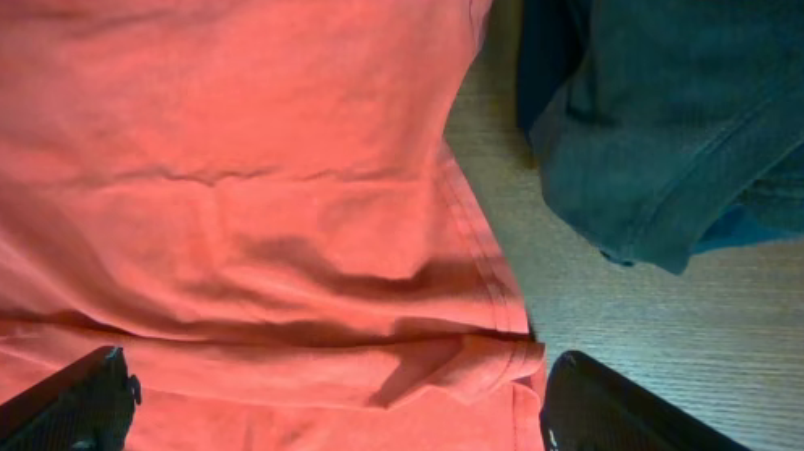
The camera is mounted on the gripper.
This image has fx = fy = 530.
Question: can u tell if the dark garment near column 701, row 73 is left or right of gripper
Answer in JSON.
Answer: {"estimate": "right"}

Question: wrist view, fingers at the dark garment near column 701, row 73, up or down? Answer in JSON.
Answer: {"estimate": "up"}

